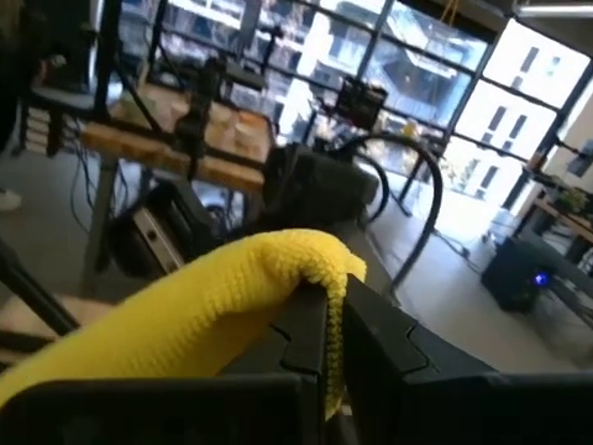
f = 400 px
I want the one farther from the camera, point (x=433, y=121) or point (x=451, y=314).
Of point (x=433, y=121) and point (x=451, y=314), the one sitting further away is point (x=433, y=121).

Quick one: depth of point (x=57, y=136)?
The distance from the camera to point (x=57, y=136) is 150 centimeters.

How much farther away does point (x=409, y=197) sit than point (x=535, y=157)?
The depth of point (x=409, y=197) exceeds that of point (x=535, y=157) by 73 centimeters.

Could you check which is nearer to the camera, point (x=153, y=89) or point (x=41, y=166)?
Between point (x=153, y=89) and point (x=41, y=166), the one that comes first in depth is point (x=153, y=89).

